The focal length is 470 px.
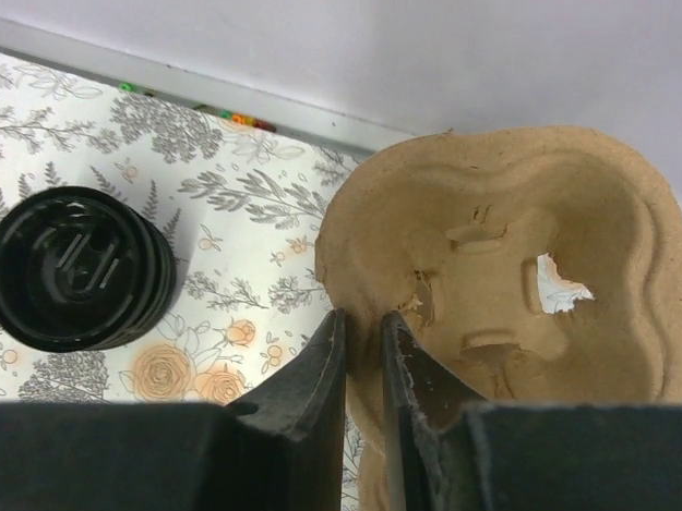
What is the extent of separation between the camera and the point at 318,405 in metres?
0.08

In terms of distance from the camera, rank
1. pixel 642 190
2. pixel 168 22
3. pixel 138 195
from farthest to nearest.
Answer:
pixel 138 195 → pixel 168 22 → pixel 642 190

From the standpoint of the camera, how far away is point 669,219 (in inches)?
4.84

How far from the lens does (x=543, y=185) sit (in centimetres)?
13.8

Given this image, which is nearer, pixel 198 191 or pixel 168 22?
pixel 168 22

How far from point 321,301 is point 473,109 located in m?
0.16

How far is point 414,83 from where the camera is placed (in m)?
0.28

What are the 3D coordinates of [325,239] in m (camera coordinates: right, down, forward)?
(-0.004, -0.005, 0.143)

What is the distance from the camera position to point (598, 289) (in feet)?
0.48

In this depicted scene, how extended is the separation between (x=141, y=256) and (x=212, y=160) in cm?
10.5

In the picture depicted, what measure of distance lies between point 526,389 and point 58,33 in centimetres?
38.9

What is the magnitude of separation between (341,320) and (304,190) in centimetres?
21.5

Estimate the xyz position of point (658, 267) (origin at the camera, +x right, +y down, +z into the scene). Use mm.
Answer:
(88, 3, 125)

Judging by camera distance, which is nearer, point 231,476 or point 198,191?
point 231,476

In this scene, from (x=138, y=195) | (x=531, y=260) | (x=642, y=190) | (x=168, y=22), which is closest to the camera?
(x=642, y=190)

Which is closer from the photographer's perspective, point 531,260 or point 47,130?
point 531,260

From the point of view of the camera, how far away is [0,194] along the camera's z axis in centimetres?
33.5

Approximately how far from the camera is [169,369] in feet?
1.03

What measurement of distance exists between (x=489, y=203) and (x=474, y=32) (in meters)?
0.12

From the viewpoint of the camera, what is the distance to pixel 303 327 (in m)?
0.32

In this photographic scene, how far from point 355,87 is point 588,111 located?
140mm

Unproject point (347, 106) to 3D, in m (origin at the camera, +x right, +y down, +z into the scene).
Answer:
(0.005, -0.104, 0.331)

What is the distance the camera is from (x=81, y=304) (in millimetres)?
274
